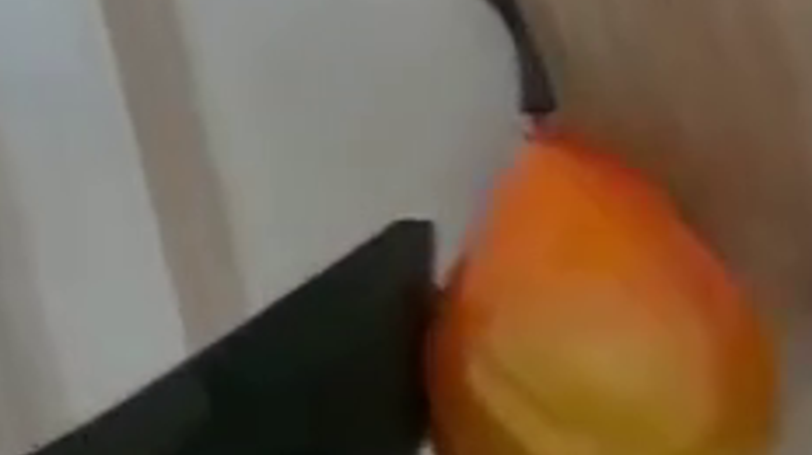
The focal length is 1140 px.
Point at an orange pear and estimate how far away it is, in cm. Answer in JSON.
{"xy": [596, 334], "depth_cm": 9.0}
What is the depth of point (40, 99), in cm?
12.0
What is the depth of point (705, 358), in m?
0.091
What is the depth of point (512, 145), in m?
0.113
